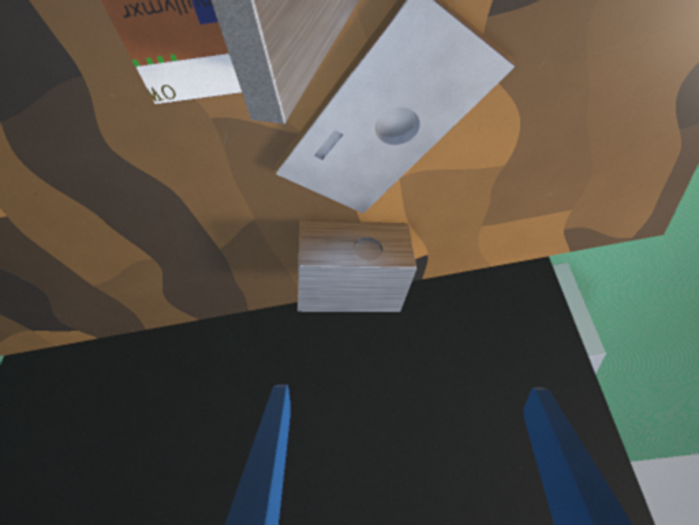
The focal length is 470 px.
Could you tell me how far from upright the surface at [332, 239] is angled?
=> ~0°
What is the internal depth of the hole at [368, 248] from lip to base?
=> ~0.003 m
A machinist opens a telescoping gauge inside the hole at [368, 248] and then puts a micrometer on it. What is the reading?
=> ~0.021 m
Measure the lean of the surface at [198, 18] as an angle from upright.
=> ~90°
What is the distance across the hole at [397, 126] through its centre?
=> ~0.025 m
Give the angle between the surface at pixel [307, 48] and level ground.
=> ~69°
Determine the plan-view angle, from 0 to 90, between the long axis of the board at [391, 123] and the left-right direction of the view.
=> ~54°
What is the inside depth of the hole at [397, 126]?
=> ~0.008 m
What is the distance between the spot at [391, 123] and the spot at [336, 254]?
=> ~0.095 m
